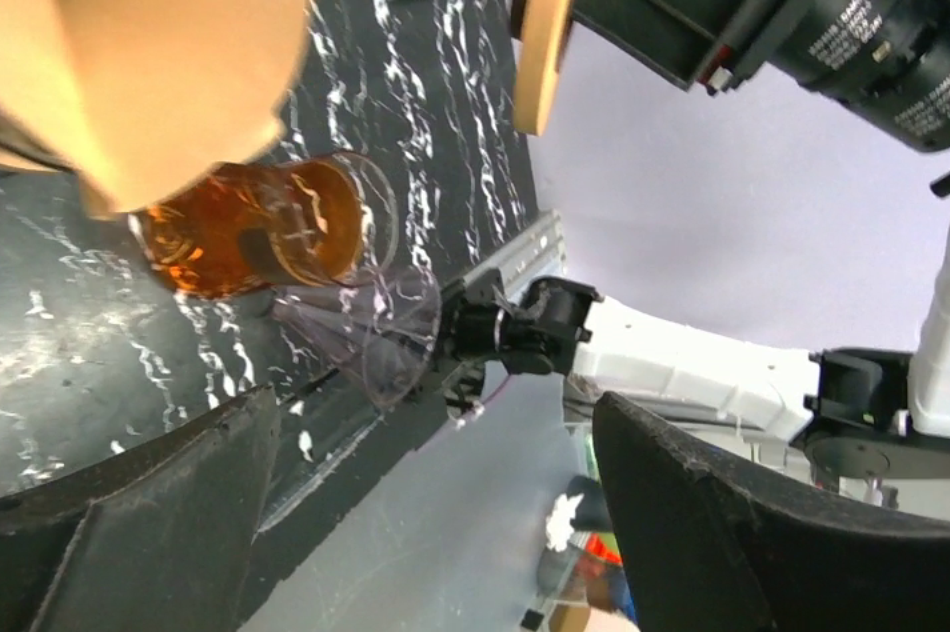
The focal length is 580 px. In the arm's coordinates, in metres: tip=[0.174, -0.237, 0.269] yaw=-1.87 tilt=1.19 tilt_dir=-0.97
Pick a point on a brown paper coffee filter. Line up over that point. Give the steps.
Brown paper coffee filter: at (139, 86)
Where the gripper would land: (13, 342)
Gap right in the image ~ -0.025 m (measured in the arm's xy plane; from this camera angle, the point appears right of the landing spot)
Gap up in the image ~ 0.088 m
Image right, in the arm's axes = (cos(yaw), sin(yaw)) = (cos(-1.87), sin(-1.87)) = (-0.295, -0.956)
Image up, in the arm's axes = (-sin(yaw), cos(yaw)) = (0.956, -0.295)
Move = gap right * image right + gap up * image up = -0.025 * (-0.295, -0.956) + 0.088 * (0.956, -0.295) = (0.092, -0.002) m
Goal = tip + move = (0.174, -0.237) + (0.092, -0.002) = (0.266, -0.239) m
Length of the move = sqrt(0.092**2 + (-0.002)**2) = 0.092 m
Already lined up (within 0.02 m)? 0.092 >= 0.02, so no
